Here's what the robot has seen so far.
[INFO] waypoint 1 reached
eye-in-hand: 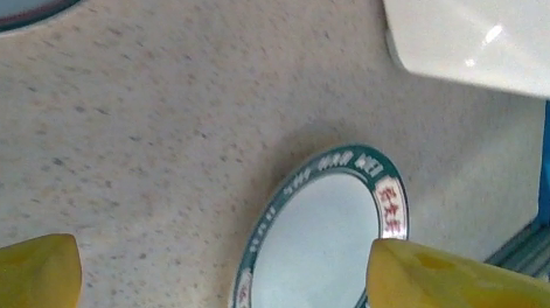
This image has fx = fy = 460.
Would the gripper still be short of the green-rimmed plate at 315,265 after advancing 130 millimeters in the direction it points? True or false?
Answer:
true
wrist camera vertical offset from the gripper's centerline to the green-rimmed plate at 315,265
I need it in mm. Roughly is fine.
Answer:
188 millimeters down
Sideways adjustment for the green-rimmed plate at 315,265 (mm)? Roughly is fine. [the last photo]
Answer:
68 millimeters to the right
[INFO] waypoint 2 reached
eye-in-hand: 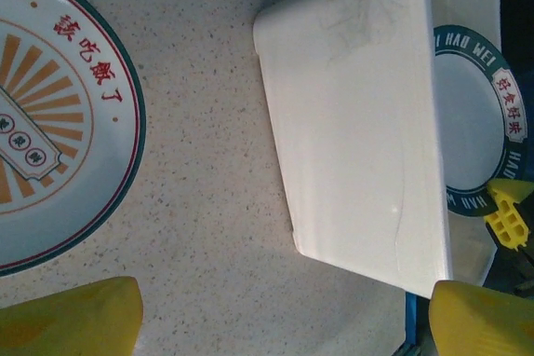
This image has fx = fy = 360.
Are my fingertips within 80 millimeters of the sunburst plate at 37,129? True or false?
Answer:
false
